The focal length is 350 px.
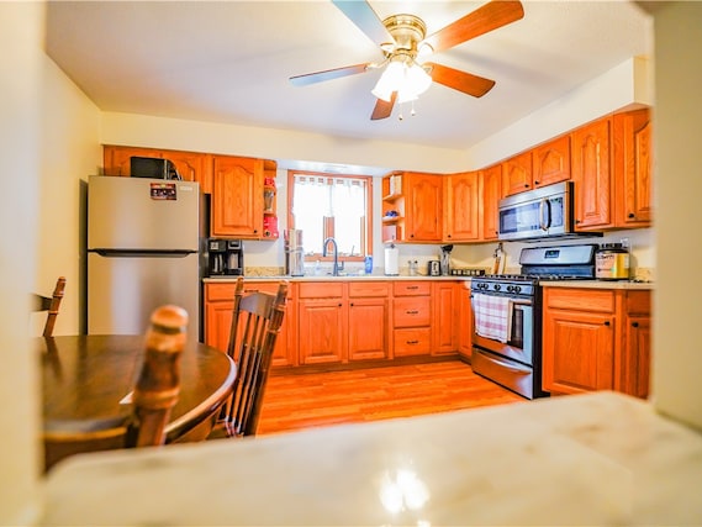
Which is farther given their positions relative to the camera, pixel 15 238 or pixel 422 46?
pixel 422 46

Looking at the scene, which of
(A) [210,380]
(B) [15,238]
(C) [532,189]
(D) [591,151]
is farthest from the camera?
(C) [532,189]

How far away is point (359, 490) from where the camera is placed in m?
0.29

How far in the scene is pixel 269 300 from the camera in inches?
47.2

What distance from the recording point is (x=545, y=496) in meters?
0.28

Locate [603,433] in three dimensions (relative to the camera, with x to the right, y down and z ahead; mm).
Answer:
(271, 183, 376)

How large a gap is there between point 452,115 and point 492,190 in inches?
38.5

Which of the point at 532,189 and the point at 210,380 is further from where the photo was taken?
the point at 532,189

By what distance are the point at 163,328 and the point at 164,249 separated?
2539 mm

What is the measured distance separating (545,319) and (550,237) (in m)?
0.86

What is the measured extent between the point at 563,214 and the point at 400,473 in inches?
115

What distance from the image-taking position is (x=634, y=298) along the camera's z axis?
2097 mm

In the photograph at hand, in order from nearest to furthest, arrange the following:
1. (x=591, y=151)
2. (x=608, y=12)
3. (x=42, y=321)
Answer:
(x=608, y=12)
(x=42, y=321)
(x=591, y=151)

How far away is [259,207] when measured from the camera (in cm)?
328

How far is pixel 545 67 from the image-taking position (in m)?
2.25

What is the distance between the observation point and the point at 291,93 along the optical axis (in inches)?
102

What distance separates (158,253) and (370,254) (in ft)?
7.13

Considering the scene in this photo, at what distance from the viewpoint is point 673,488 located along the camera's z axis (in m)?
0.29

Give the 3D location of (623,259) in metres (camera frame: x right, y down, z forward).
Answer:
(1.93, -0.03, 2.48)

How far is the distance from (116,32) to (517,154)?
307 centimetres

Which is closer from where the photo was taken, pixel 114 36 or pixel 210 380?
pixel 210 380

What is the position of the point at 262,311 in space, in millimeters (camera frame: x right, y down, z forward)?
(-308, 166, 1217)

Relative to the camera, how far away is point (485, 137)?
137 inches
